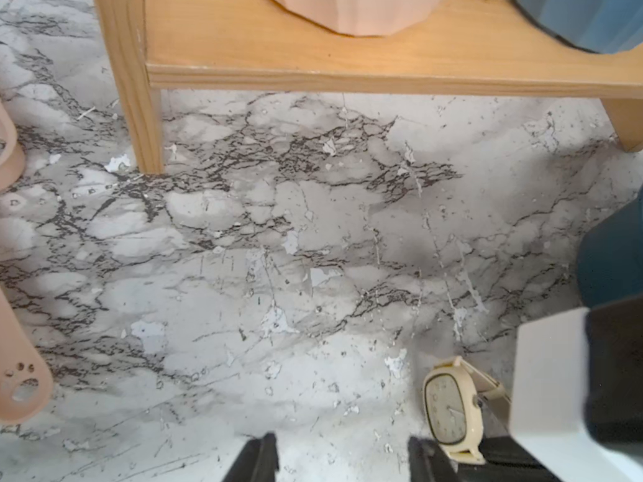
If the gripper was sweeping rightward in the camera view to line up with the watch at pixel (453, 409) and stopped now, which describes its error, stopped short or overshot?
A: stopped short B: overshot
Answer:
A
Would rotating the camera to the right push the watch at pixel (453, 409) further from the centre of view?
A: yes B: no
Answer:
B
